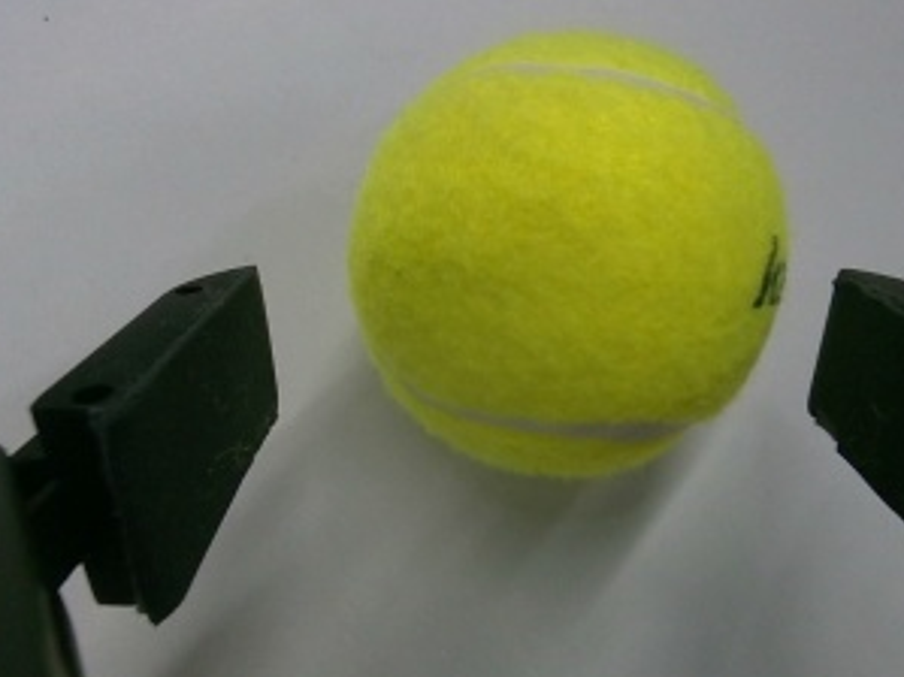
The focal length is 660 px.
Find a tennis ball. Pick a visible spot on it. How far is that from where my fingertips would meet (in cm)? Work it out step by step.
Where the fingertips would meet: at (530, 331), depth ≈ 10.8 cm
Tennis ball: at (572, 252), depth ≈ 7.5 cm
Ahead = object depth - fingertip depth = 7.5 - 10.8 = -3.3 cm
Right of the fingertips ≈ 0.3 cm
Down from the fingertips ≈ -0.8 cm
Straight-line distance = √(ahead² + right² + down²) = √((-3.3)² + 0.3² + (-0.8)²) = 3.4 cm
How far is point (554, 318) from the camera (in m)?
0.076
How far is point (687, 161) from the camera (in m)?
0.077
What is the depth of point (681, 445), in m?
0.131
